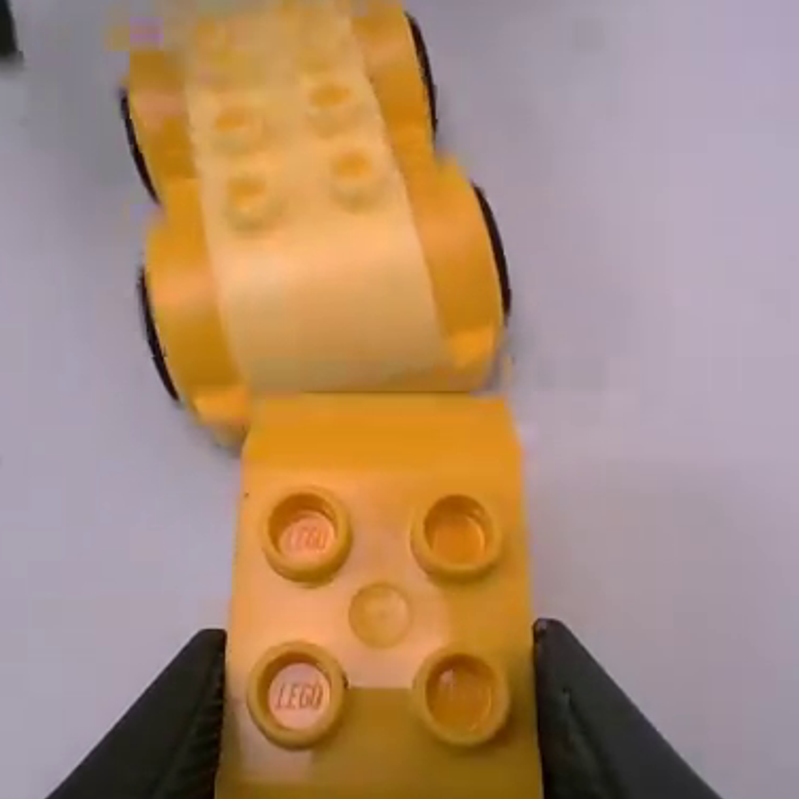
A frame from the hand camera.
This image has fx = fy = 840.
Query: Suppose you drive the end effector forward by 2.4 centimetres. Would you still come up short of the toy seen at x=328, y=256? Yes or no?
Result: yes
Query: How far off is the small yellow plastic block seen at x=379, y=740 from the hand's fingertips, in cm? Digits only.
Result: 1.3
